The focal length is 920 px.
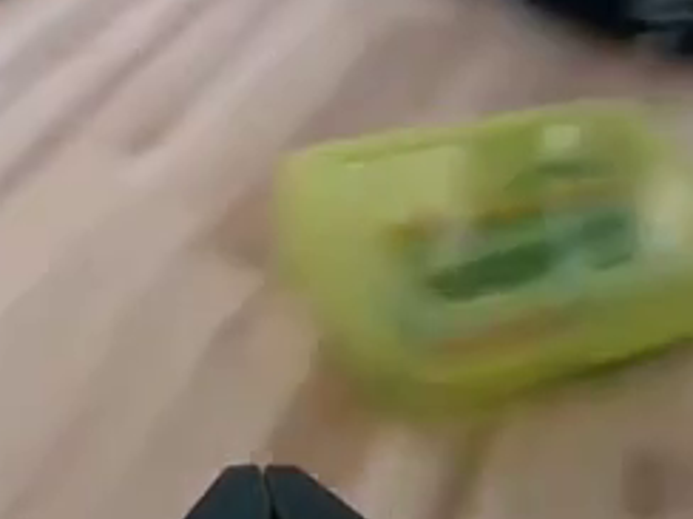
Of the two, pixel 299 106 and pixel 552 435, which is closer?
pixel 552 435

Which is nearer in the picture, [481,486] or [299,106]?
[481,486]

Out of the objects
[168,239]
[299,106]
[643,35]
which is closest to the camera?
[168,239]

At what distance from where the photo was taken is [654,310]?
0.442 meters

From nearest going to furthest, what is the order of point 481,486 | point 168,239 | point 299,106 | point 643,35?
1. point 481,486
2. point 168,239
3. point 299,106
4. point 643,35

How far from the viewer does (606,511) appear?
391 mm

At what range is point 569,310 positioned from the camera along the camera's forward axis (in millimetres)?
425

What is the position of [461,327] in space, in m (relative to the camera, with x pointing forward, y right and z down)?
(0.408, 0.047, 0.030)

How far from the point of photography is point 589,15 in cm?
67.8

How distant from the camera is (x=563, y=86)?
611 mm

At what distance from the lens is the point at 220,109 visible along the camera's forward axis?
0.532m

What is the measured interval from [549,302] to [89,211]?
0.223 m

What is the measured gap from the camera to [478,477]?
0.390 metres

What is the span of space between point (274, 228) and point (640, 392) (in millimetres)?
188

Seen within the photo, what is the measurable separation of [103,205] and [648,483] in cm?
28.3

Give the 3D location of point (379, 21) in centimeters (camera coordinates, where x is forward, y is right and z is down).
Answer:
(62.7, 1.7, -15.3)

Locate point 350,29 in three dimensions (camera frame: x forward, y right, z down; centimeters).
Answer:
(61.5, -0.1, -14.6)

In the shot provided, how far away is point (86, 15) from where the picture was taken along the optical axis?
22.60 inches

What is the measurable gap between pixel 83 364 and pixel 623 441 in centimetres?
23.8

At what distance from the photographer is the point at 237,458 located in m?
0.371

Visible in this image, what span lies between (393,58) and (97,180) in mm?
217

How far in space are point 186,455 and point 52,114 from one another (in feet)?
0.760

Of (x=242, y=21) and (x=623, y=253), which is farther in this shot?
(x=242, y=21)
